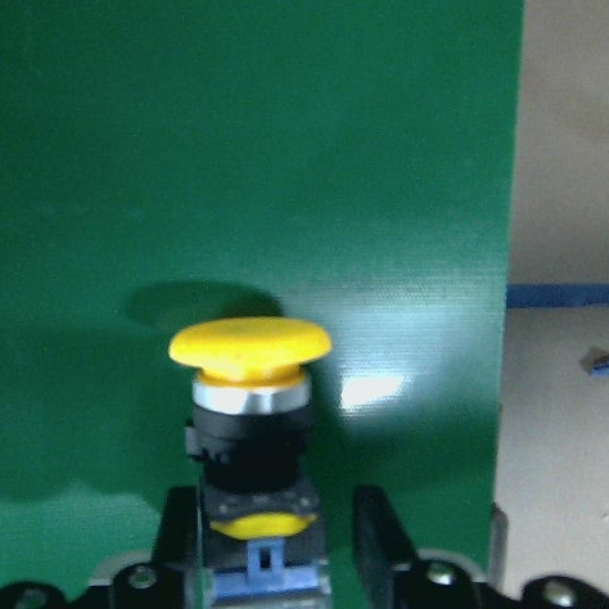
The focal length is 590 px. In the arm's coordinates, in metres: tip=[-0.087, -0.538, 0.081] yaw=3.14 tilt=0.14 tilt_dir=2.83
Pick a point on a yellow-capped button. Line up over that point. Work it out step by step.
Yellow-capped button: at (249, 365)
Where the gripper would land: (280, 516)
Offset right in the image ≈ -0.010 m
Offset up in the image ≈ 0.046 m
Image right, in the arm's axes = (cos(yaw), sin(yaw)) = (cos(3.14), sin(3.14)) = (-1.000, 0.002)
Image up, in the arm's axes = (-sin(yaw), cos(yaw)) = (-0.002, -1.000)
Move = offset right × image right + offset up × image up = -0.010 × (-1.000, 0.002) + 0.046 × (-0.002, -1.000) = (0.010, -0.046) m
Goal = tip + move = (-0.087, -0.538) + (0.010, -0.046) = (-0.077, -0.584) m
Length of the move = √(0.010² + (-0.046)²) = 0.047 m
Already lined up (within 0.02 m)? 0.047 ≥ 0.02, so no
